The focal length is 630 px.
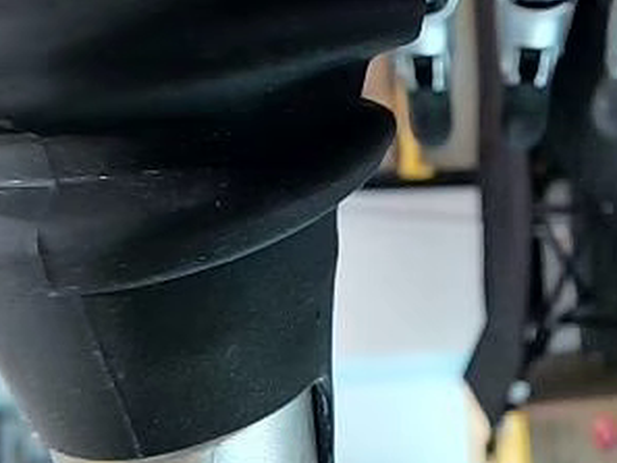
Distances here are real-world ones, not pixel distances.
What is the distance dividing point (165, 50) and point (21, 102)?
0.040 ft

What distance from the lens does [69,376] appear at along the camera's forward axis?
0.077m

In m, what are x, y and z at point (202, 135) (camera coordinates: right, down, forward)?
(-0.010, -0.009, 0.063)

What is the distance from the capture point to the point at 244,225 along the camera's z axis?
0.066m

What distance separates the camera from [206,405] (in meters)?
0.081

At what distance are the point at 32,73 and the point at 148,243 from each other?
0.018 meters

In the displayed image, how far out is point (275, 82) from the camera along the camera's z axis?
62 mm

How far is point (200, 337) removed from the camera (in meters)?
0.076

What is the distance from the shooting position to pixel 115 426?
81 millimetres

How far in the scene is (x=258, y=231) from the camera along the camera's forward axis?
68mm

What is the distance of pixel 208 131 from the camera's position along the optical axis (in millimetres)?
63

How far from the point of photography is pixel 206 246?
0.065 metres

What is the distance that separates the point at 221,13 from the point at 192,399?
0.047m

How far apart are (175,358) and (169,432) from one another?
0.038 feet

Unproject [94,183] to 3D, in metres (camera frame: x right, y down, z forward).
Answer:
(-0.020, -0.005, 0.064)

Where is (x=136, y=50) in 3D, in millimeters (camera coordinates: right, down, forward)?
(-14, -15, 54)

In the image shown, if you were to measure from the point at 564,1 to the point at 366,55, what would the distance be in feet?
0.284

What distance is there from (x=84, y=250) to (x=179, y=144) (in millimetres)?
13
